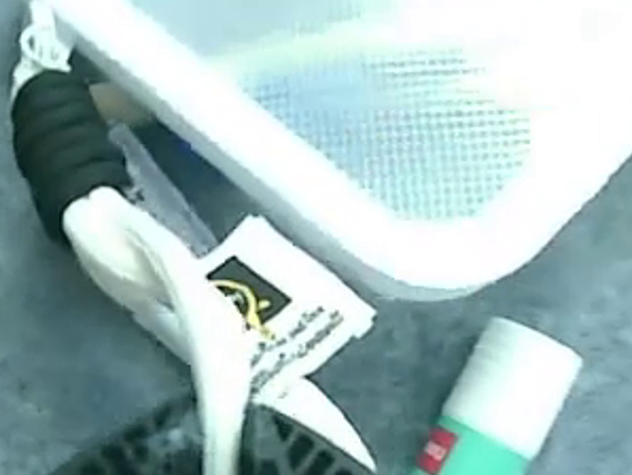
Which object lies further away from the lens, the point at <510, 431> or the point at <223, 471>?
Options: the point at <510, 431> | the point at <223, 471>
the point at <510, 431>

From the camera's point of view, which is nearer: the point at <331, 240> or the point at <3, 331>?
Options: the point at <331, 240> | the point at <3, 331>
the point at <331, 240>

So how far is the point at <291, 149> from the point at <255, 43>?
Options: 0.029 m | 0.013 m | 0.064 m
0.029 m

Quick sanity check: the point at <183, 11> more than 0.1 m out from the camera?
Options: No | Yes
Yes

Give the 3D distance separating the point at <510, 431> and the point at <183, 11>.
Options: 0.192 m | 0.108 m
0.108 m

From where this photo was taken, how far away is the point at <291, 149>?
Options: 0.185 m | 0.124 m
0.185 m

